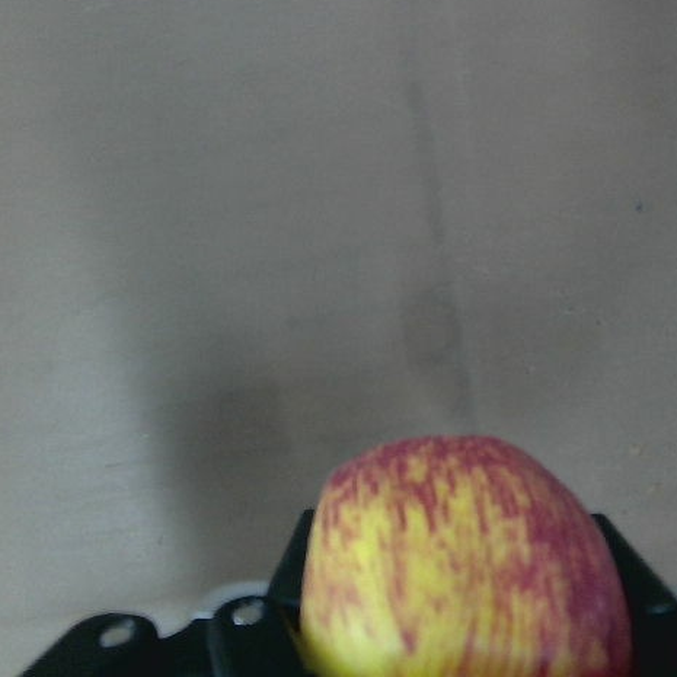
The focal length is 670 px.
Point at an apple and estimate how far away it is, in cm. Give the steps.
Location: (457, 561)
Edge pixels: (306, 556), (610, 556)
Span in the image = 610 - 306 = 304 px
Physical span ~ 5.3 cm
Distance from the camera = focal length * physical span / span in the image = 670 * 5.3 / 304 = 11.7 cm
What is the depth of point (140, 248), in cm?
17.6
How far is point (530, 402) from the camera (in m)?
0.182
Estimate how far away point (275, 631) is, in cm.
10.7
